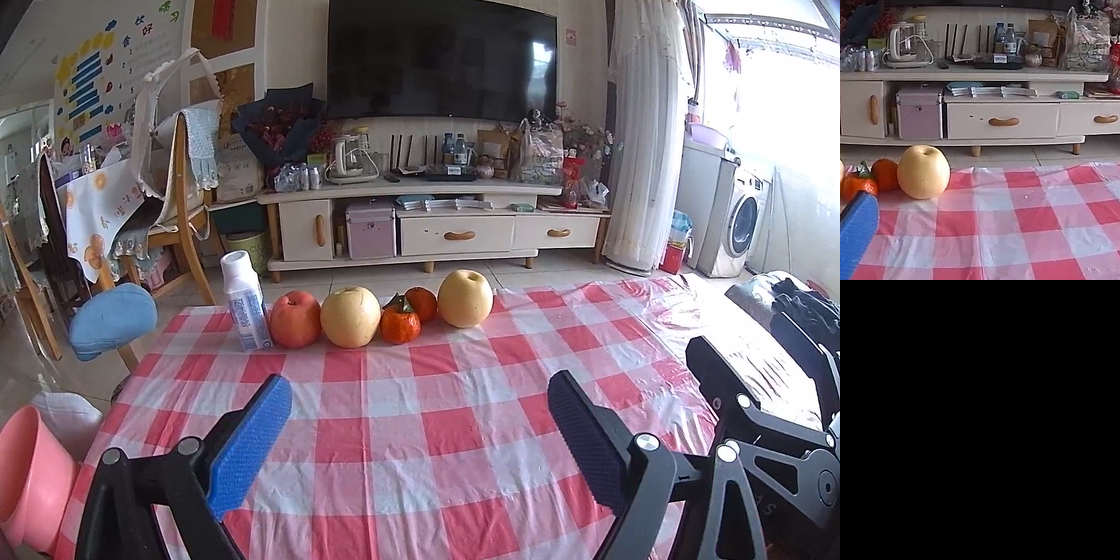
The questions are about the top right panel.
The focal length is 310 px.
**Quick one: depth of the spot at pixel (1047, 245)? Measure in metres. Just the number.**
0.4

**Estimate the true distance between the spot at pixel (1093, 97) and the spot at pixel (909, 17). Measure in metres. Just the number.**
1.1

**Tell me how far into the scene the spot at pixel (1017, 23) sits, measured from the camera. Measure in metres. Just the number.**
1.6

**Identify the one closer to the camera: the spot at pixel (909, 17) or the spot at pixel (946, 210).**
spot at pixel (946, 210)

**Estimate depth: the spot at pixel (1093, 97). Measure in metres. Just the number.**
1.5

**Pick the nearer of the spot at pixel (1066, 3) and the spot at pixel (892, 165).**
spot at pixel (892, 165)

